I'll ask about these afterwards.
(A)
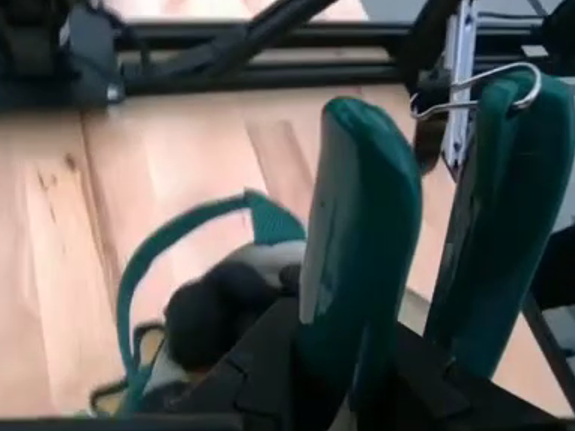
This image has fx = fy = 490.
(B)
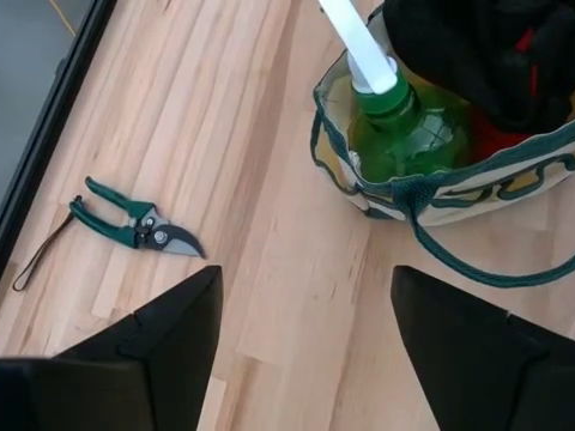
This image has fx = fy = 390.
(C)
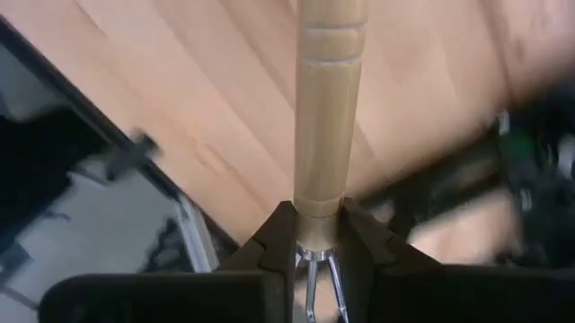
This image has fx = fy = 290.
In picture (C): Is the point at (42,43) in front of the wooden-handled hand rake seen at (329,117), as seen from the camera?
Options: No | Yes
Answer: No
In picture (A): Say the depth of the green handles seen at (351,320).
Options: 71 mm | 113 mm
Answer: 71 mm
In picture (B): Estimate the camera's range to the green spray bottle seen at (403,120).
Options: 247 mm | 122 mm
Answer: 247 mm
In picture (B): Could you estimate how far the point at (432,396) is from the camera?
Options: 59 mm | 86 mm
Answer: 86 mm
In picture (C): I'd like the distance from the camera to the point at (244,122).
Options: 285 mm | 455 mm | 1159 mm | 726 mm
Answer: 285 mm
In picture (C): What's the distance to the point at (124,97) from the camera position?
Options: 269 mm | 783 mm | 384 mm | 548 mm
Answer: 269 mm
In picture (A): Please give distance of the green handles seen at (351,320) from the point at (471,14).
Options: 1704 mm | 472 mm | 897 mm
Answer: 472 mm
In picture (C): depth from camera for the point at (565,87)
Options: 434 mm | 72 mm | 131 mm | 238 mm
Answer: 238 mm
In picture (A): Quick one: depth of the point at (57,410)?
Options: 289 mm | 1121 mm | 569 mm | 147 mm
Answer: 289 mm
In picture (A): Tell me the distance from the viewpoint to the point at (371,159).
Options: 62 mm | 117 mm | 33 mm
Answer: 62 mm
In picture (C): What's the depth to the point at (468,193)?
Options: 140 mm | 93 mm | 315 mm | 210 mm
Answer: 315 mm
